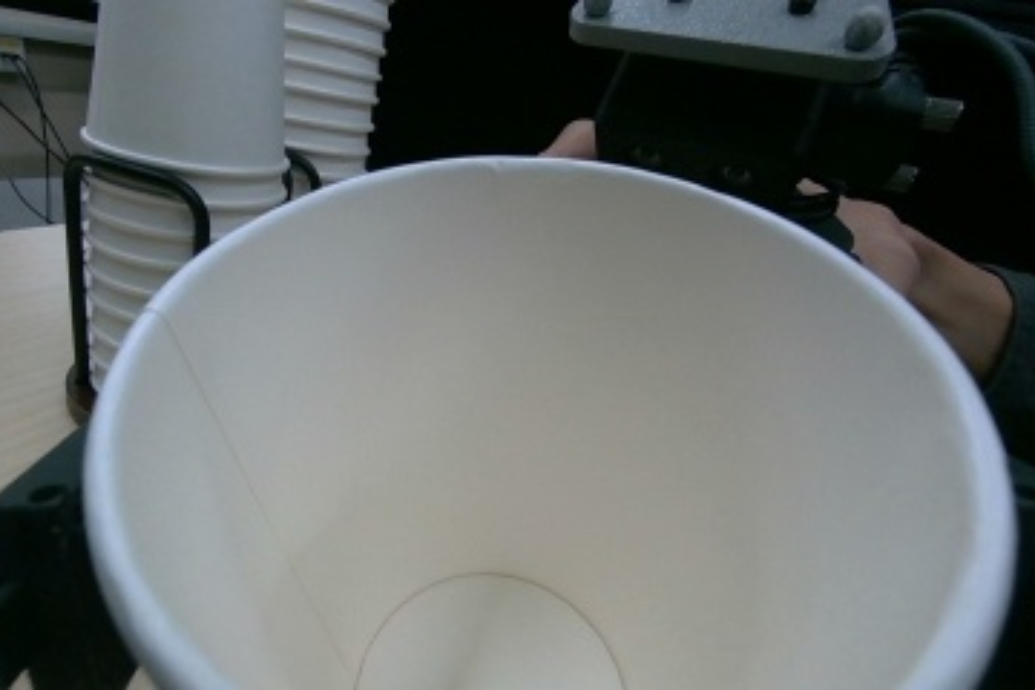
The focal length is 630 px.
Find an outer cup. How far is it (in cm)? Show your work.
Location: (182, 107)
Opposite edges: (94, 80), (281, 85)
Size in pixels = √((281 - 94)² + (85 - 80)²) = 187 px
Real size ≈ 7.3 cm
Distance from the camera = focal length · real size / size in pixels = 630 · 7.3 / 187 = 24.6 cm
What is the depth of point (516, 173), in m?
0.100
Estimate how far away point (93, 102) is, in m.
0.255
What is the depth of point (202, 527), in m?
0.076
